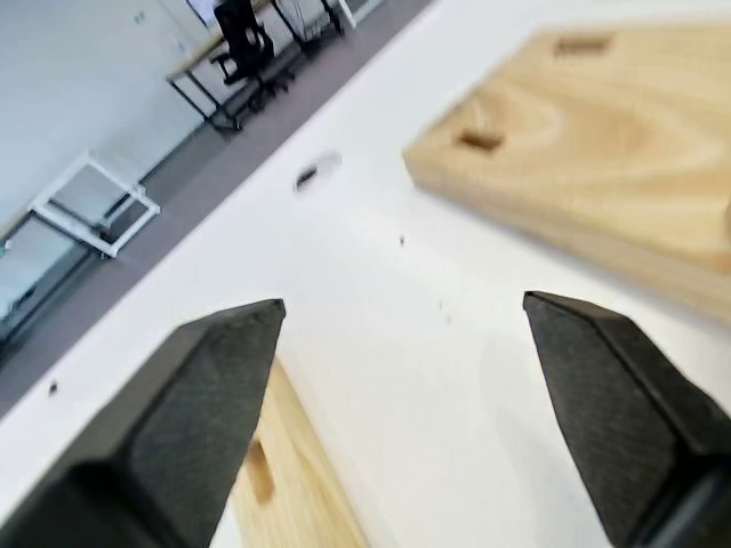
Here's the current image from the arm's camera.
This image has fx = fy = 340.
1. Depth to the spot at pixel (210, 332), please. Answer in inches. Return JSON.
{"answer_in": 2.6}
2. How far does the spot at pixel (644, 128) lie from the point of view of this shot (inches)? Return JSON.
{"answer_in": 6.6}
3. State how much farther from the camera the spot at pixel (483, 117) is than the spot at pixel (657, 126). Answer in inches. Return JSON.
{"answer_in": 2.8}
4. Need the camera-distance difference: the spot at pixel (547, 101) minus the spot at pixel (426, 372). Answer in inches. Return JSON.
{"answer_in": 1.9}
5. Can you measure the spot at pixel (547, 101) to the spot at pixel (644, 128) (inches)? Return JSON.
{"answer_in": 2.6}
